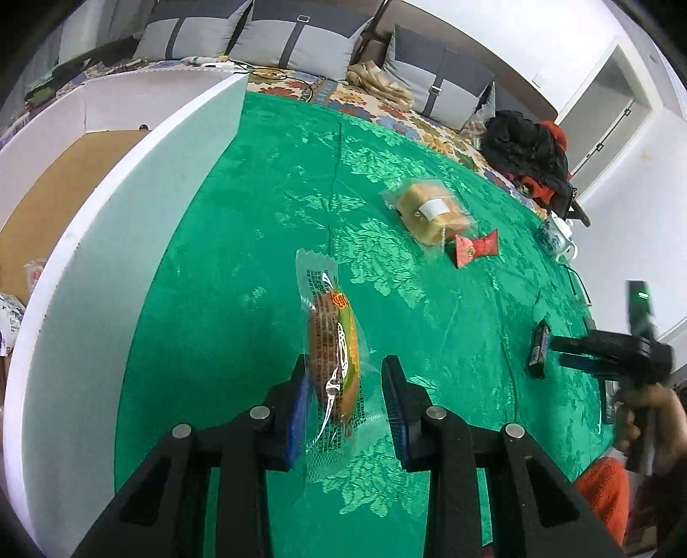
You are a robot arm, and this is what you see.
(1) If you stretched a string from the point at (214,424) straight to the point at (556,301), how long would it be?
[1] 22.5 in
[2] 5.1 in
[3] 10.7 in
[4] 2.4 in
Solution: 1
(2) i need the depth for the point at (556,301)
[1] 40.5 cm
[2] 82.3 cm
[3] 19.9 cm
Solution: 1
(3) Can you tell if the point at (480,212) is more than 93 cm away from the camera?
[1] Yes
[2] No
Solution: 2
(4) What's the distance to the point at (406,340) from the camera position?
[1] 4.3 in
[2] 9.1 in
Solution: 2
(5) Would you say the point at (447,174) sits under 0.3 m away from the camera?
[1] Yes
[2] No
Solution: 2
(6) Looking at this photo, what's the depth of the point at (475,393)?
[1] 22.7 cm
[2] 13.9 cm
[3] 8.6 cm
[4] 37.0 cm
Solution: 1
